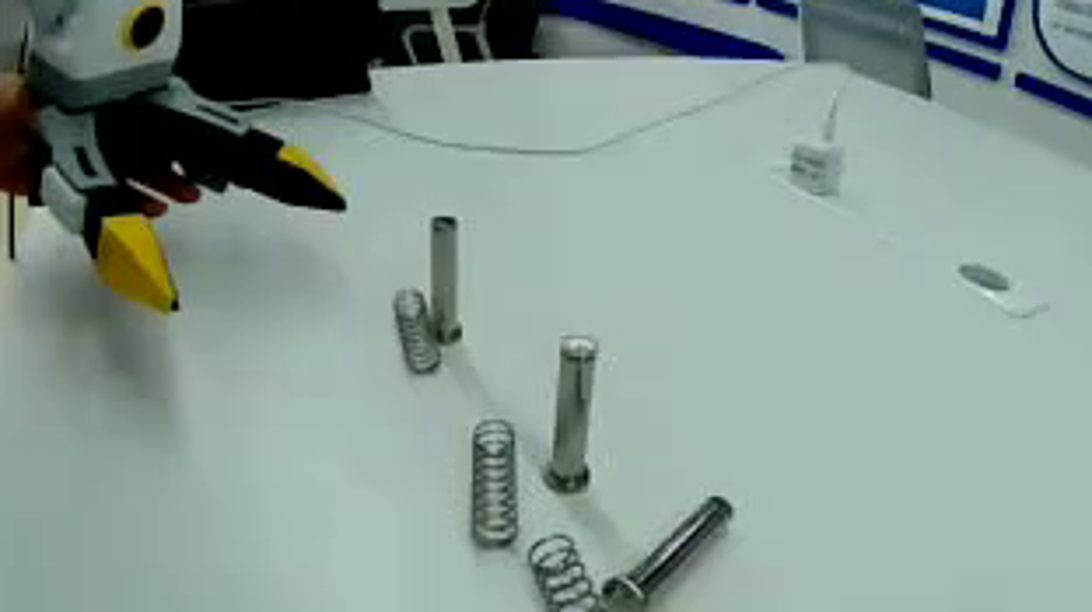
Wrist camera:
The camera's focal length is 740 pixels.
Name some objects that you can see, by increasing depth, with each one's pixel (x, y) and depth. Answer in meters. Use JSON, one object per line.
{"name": "metal bolt", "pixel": [565, 470], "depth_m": 0.253}
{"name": "metal spring", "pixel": [495, 463], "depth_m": 0.255}
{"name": "metal spring", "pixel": [421, 351], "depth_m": 0.311}
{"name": "gray mesh chair", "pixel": [418, 40], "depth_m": 2.248}

